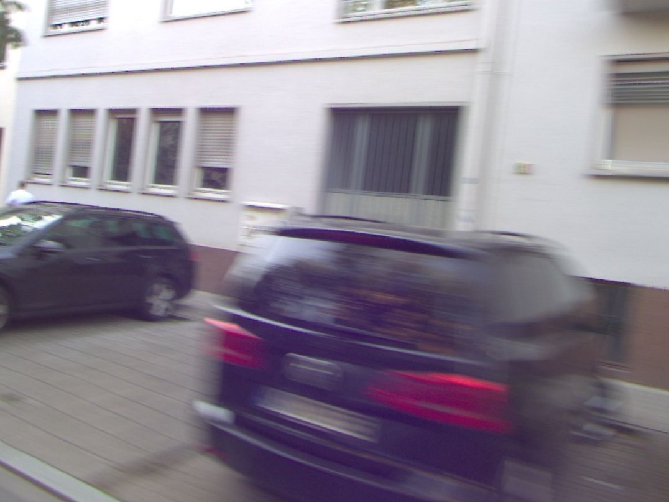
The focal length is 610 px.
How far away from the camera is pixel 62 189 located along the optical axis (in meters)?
13.8

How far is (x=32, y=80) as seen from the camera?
14.6 metres

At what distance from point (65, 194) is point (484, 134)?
9621 millimetres

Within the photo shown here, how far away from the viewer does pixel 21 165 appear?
14647mm

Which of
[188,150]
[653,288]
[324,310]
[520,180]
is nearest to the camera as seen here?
[324,310]

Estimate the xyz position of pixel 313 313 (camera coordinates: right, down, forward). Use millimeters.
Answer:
(-127, 337, 3439)

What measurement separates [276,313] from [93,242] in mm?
5476

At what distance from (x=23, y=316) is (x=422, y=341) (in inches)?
203

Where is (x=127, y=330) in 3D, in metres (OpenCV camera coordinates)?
(-2.70, 0.99, 7.80)

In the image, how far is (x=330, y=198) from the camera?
10576 mm

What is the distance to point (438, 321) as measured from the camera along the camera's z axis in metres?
2.97

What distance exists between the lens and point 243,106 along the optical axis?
37.2 ft

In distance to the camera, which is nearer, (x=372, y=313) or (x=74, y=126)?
(x=372, y=313)

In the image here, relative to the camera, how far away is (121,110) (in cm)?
1296

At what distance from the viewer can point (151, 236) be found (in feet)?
27.4

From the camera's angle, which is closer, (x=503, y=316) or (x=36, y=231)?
(x=503, y=316)

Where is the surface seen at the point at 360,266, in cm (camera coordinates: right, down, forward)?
(15, 9, 388)

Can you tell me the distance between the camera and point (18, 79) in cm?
1474

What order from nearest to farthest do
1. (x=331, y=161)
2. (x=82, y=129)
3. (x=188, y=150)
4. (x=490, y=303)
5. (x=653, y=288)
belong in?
(x=490, y=303)
(x=653, y=288)
(x=331, y=161)
(x=188, y=150)
(x=82, y=129)

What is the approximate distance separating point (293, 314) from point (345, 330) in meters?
0.29

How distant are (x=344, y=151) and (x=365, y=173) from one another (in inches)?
40.3

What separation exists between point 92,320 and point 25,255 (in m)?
1.71

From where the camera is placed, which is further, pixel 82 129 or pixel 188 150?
pixel 82 129
